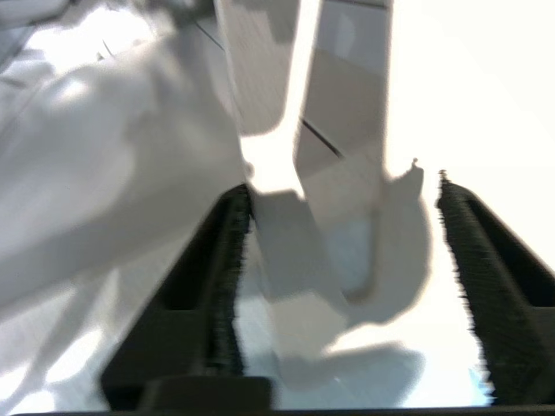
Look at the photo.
From where the camera stands, is the point at [23, 385] or the point at [11, 18] closer? Tell me briefly.

The point at [23, 385].

Of the two, the point at [65, 32] and the point at [56, 340], which one is farther back? Tell me briefly.

I think the point at [65, 32].

For this image, determine the depth of the point at [58, 366]. Tell me briefly.

0.138 m or so.

depth of the point at [110, 20]
Tell me briefly.

It's roughly 0.757 m from the lens.

